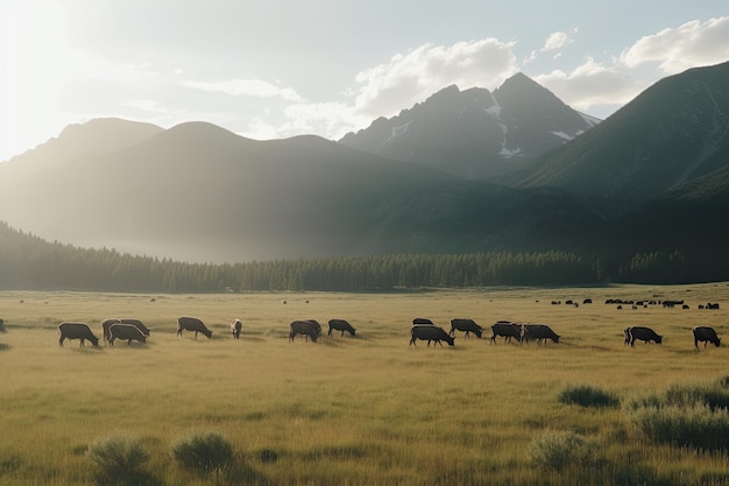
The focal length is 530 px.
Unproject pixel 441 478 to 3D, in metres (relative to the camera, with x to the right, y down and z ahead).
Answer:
(1.48, 4.50, 10.14)

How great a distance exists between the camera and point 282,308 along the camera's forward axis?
79.9m

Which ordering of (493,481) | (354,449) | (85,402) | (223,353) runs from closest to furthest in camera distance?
(493,481), (354,449), (85,402), (223,353)

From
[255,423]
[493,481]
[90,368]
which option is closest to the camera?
[493,481]

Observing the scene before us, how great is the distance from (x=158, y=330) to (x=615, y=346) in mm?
37385

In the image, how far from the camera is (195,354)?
31.6m

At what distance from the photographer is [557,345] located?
3794 centimetres

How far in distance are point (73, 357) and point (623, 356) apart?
1260 inches

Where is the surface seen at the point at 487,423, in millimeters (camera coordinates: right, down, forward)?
(3409, 5009, 14719)

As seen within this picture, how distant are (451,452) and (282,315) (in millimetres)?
52962

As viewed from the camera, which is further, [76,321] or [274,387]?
[76,321]

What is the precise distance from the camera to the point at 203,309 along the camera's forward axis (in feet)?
237

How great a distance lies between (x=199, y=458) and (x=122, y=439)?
5.32ft

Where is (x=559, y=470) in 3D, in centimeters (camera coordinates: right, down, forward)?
(387, 450, 1052)

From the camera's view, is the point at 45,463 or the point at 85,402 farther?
the point at 85,402

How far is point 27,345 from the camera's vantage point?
34375 mm

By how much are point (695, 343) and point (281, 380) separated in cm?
2894

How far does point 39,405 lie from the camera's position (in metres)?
17.3

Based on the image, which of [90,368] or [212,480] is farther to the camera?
[90,368]

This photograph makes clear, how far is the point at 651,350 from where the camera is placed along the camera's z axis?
34781mm

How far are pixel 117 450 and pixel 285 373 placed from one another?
14646 millimetres

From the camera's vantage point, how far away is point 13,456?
11531 millimetres

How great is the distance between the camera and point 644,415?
13.1 meters
